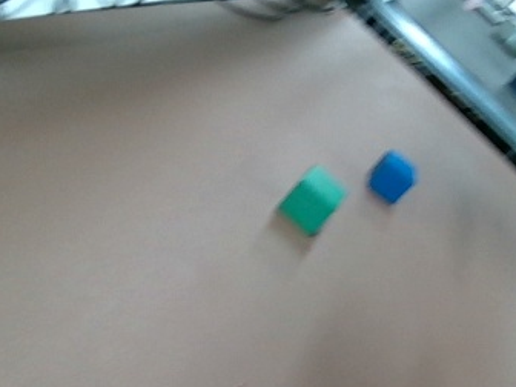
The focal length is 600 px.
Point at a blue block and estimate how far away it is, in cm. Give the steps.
Location: (392, 175)
Endpoints: (375, 193), (408, 160)
Size in the image = sqrt((408 - 375)^2 + (193 - 160)^2) = 47 px
True size ≈ 6.3 cm
Distance from the camera = focal length * true size / size in the image = 600 * 6.3 / 47 = 80.4 cm
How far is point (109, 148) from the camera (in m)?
0.542
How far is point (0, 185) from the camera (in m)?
0.434
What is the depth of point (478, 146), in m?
1.440
